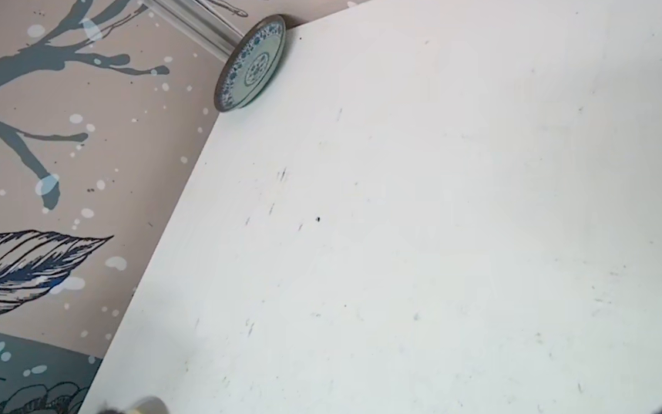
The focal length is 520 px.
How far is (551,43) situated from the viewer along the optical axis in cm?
36.0

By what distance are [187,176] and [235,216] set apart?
24.9 cm

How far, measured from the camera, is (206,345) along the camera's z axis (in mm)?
540

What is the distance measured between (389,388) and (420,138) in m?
0.183

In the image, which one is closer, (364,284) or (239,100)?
(364,284)

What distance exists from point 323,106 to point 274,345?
0.779ft

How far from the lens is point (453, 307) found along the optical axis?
340 mm

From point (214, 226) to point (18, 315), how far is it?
0.919 ft

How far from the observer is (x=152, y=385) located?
586 mm

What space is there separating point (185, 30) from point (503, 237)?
0.638 m

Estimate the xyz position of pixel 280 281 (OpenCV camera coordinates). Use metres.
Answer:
(-0.042, 0.061, 0.492)

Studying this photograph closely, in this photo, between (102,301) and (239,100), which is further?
(102,301)

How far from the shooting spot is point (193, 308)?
58.8 cm

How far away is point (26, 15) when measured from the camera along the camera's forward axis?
0.683 meters

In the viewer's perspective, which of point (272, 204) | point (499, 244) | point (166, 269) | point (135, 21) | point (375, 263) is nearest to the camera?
point (499, 244)

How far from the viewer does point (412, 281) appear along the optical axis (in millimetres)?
376

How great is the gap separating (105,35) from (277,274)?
45.5cm

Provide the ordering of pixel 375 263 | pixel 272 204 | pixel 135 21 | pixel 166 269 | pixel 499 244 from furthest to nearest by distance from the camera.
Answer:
pixel 135 21, pixel 166 269, pixel 272 204, pixel 375 263, pixel 499 244

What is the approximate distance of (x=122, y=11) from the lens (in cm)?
74.9

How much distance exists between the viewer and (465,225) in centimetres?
35.8

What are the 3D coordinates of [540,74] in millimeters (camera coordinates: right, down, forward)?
(154, -91, 358)

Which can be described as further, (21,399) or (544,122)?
(21,399)

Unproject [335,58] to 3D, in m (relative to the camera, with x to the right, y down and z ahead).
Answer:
(0.008, -0.161, 0.586)
